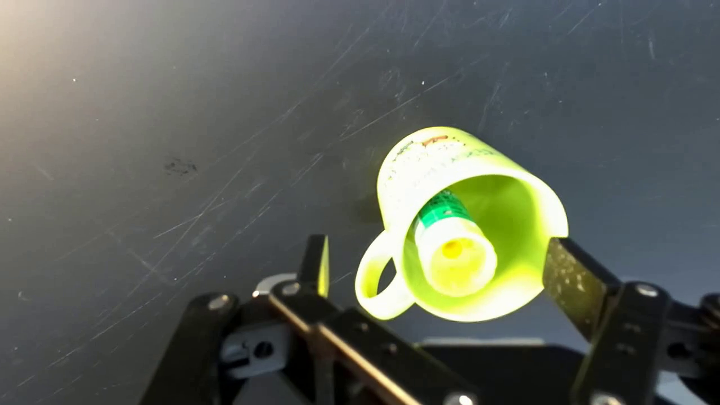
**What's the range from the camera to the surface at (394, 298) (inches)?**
9.2 in.

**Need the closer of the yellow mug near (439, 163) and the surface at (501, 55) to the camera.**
The yellow mug near (439, 163).

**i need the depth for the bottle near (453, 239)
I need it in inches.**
7.0 in.

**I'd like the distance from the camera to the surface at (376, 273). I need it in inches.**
11.1 in.

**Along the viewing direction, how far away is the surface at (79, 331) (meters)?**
0.317 m.

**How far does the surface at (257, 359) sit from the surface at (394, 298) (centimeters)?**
12.9 cm.

